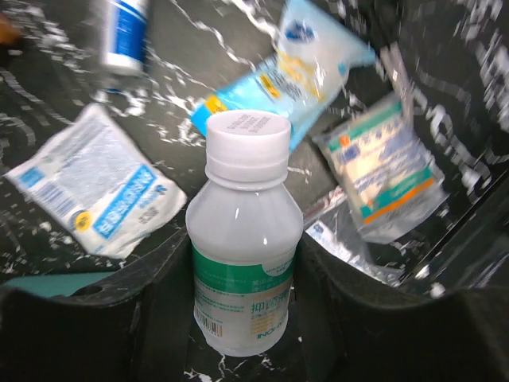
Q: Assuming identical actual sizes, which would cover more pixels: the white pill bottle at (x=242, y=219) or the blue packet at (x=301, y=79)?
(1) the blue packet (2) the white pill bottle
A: 2
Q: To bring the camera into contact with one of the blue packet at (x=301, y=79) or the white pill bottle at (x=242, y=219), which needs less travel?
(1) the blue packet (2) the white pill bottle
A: 2
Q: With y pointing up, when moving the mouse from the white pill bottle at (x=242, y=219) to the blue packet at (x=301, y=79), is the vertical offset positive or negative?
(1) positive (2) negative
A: 1
